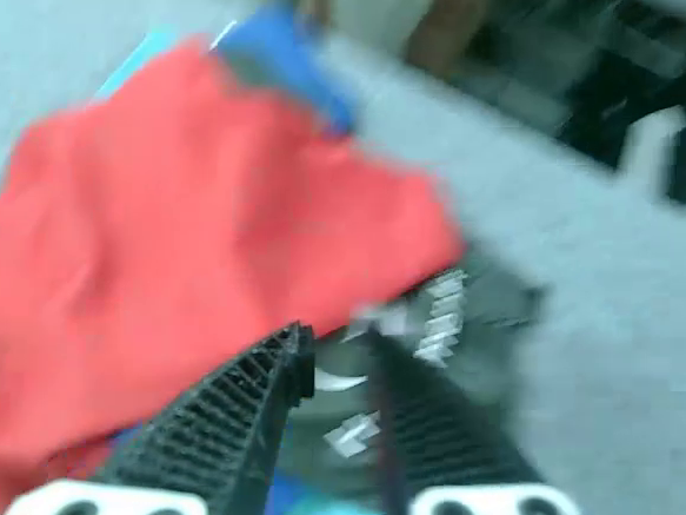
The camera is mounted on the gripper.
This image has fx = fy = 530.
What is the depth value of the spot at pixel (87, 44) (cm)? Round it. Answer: Around 39cm
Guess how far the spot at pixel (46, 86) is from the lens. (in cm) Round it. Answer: Around 38cm
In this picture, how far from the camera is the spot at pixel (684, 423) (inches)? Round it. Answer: Around 14in
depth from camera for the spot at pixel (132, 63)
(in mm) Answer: Around 389mm
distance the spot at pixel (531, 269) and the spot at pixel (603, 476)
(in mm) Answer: Around 135mm
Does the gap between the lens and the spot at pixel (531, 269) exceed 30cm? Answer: Yes
